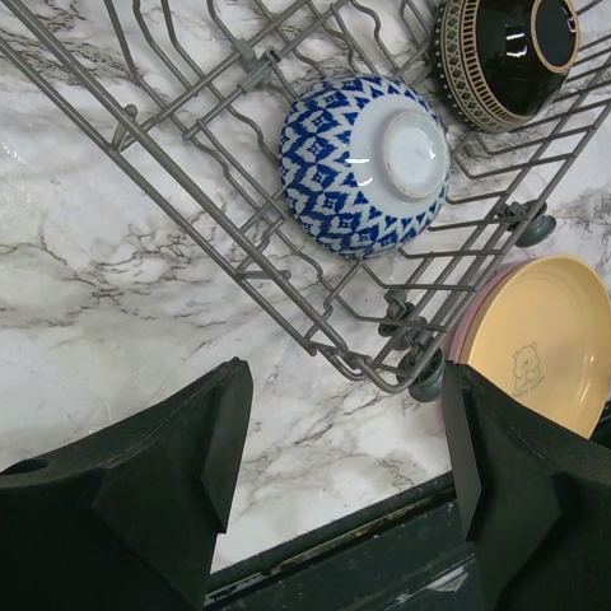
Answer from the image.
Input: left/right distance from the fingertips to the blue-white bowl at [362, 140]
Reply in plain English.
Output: The side offset from the fingertips to the blue-white bowl works out to 0.004 meters to the right.
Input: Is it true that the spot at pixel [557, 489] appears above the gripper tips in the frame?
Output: No.
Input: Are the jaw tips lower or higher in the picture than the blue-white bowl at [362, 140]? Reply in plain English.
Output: The jaw tips are lower in the picture.
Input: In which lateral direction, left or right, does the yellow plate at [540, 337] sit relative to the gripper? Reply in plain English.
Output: In this image, the yellow plate sits on the gripper's right.
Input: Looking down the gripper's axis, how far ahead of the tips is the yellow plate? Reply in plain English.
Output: The yellow plate lies ahead of the gripper tips, along the gripper axis, by 0.181 meters.
